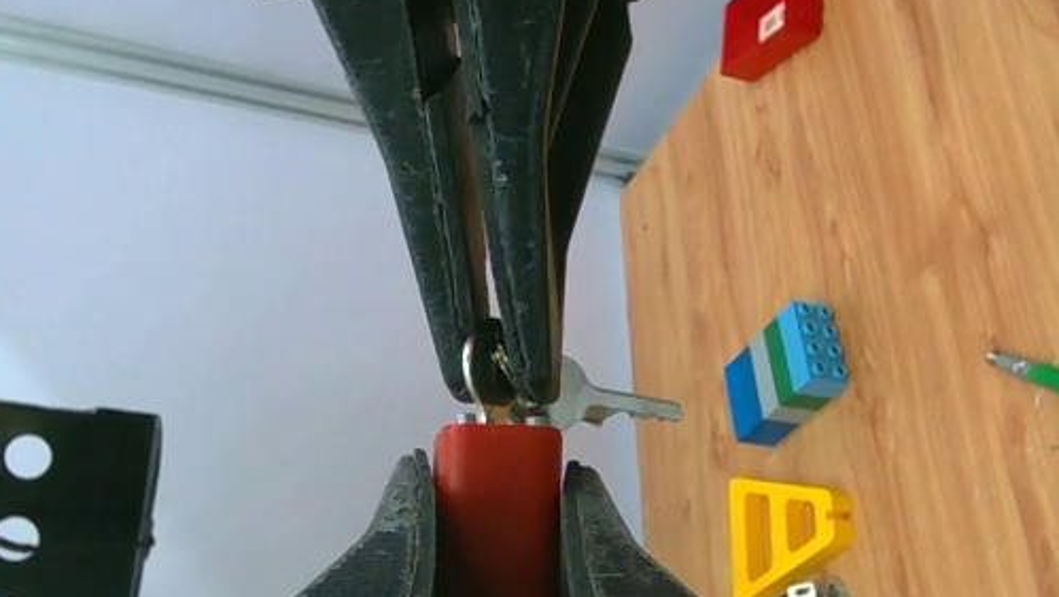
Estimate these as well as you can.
I need the width of the blue-and-green brick block.
Answer: 6.9cm
From the image, estimate how long the blue-and-green brick block really is.
Answer: 10.7cm
How far is the red box located at [779, 7] from me, looking through this camera?
Answer: 71.8cm
depth from camera for the blue-and-green brick block
Answer: 62.5cm
